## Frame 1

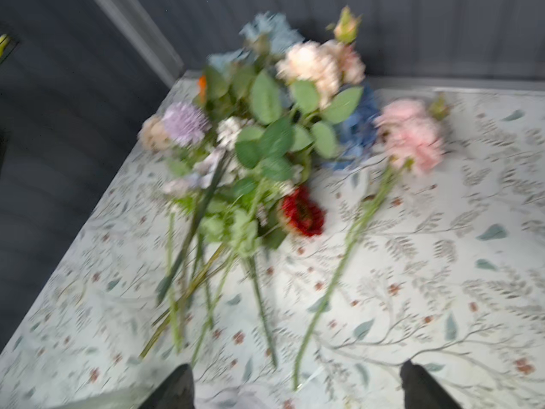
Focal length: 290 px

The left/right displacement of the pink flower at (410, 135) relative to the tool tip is 13.9 cm right.
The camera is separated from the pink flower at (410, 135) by 35.3 cm.
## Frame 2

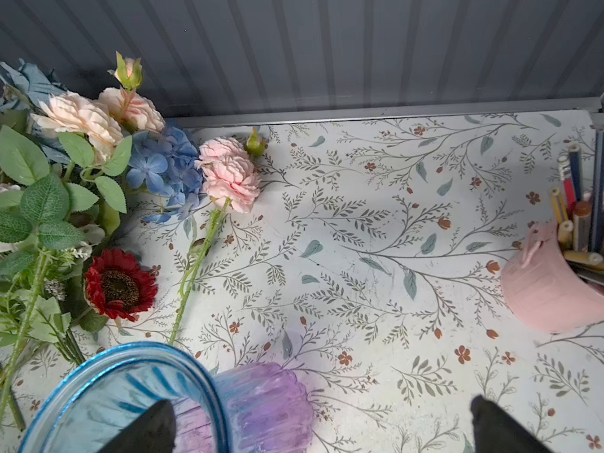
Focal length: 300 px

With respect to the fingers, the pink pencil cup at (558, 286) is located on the right.
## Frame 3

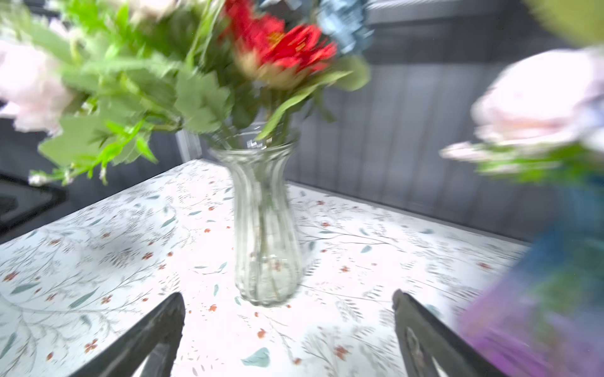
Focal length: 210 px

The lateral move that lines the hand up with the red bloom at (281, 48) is 0.5 cm left.
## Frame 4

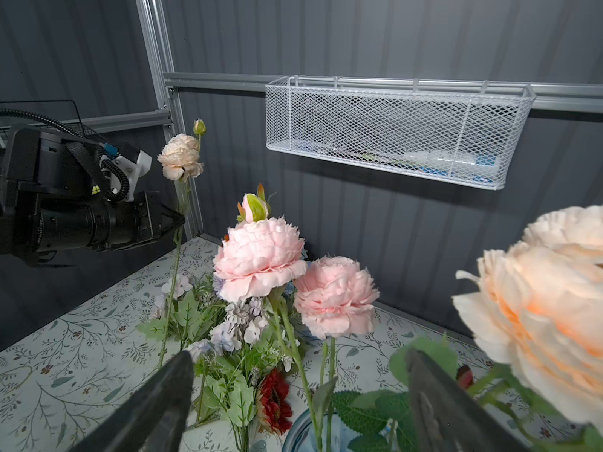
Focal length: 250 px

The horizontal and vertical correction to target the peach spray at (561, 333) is 9.6 cm right and 1.1 cm up.
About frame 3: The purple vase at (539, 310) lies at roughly 17.2 cm from the camera.
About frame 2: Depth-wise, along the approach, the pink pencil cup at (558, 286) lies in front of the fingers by 15.0 cm.
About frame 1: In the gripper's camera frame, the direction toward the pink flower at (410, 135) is up.
